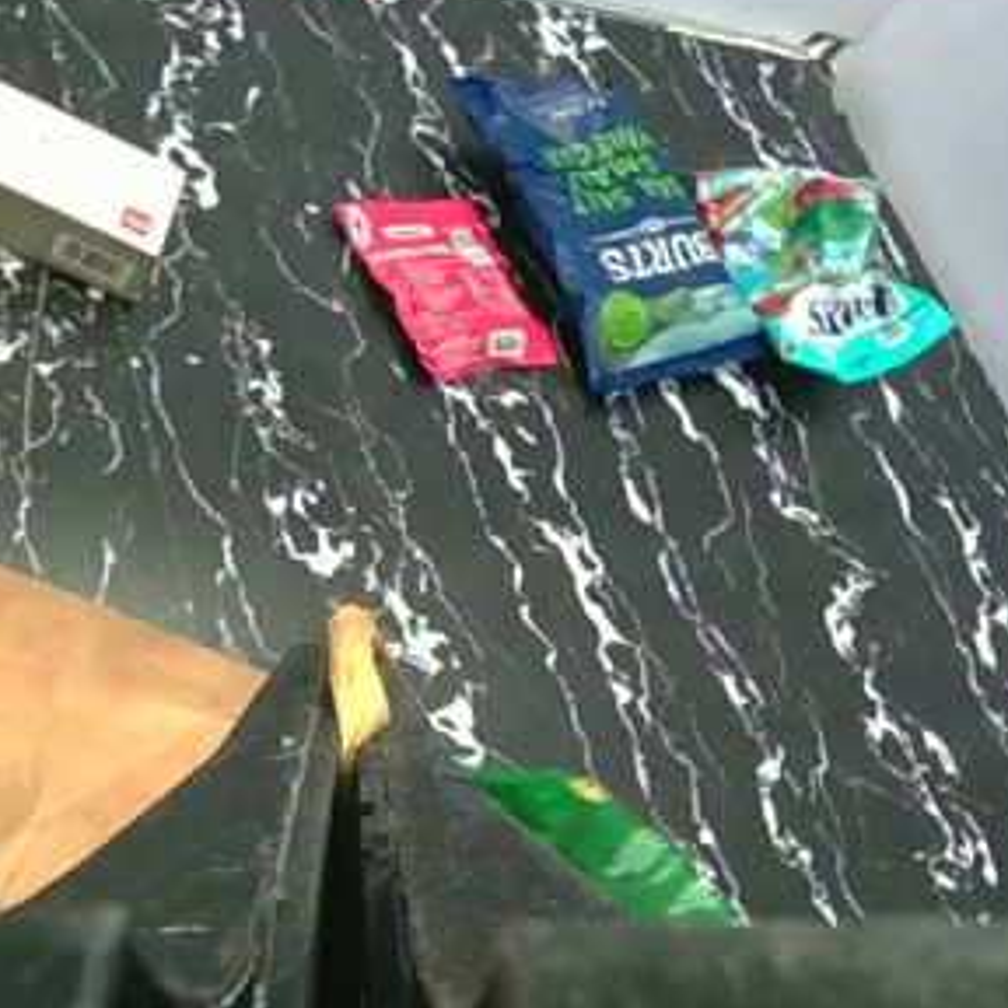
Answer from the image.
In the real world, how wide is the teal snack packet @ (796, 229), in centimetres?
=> 8.1 cm
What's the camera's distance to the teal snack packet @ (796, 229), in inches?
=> 30.5 in
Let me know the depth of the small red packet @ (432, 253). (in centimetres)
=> 67.2 cm
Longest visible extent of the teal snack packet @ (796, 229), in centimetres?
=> 13.6 cm
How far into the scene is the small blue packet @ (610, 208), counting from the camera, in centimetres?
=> 71.6 cm
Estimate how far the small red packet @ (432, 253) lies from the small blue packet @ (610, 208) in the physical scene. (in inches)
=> 4.3 in
